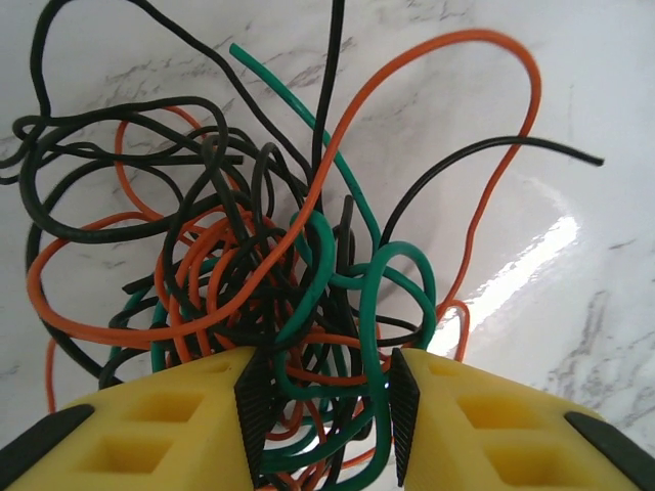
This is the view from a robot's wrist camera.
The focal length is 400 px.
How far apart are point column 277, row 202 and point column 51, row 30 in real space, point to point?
roughly 8.4 centimeters

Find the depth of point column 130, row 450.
roughly 6.1 centimeters

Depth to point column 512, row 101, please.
roughly 11.8 centimeters

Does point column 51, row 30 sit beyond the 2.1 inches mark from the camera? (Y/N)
Y

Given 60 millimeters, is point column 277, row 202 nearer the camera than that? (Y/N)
N

